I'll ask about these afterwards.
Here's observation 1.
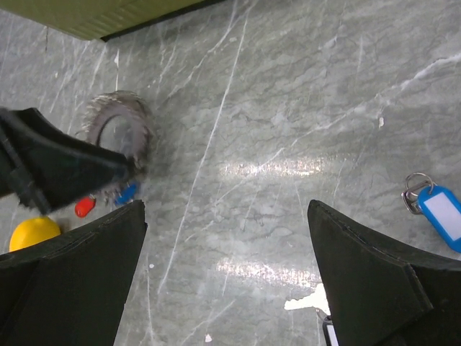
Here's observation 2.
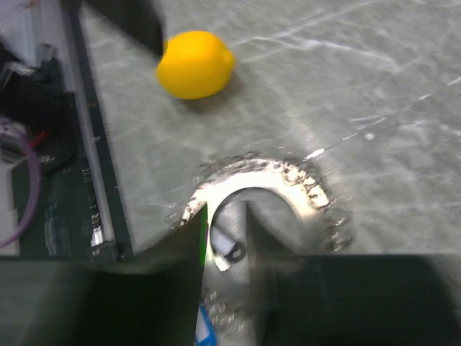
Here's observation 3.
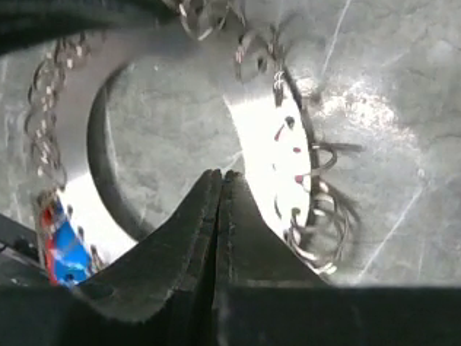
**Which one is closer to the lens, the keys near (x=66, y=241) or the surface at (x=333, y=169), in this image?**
the surface at (x=333, y=169)

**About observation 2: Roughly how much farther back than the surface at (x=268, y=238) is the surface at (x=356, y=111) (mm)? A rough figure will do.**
166 mm

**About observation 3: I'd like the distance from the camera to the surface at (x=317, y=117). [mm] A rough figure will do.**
203 mm

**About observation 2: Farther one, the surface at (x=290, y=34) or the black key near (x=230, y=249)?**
the surface at (x=290, y=34)

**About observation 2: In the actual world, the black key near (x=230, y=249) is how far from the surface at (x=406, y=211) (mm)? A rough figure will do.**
149 mm

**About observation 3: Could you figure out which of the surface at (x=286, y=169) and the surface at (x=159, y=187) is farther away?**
the surface at (x=159, y=187)

